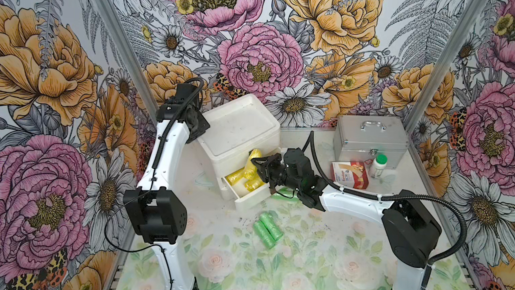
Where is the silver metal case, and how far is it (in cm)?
(355, 142), 100.2 cm
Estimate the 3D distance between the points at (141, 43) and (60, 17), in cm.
28.8
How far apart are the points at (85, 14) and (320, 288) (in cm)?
109.3
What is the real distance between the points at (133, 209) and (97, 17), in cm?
69.9
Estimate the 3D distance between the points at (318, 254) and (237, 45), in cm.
80.1
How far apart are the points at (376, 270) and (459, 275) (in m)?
0.259
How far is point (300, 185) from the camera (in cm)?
68.0
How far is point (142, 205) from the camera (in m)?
0.538
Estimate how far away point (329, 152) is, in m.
1.155
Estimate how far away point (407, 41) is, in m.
0.951
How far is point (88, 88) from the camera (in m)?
0.778
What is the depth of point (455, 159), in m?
0.961
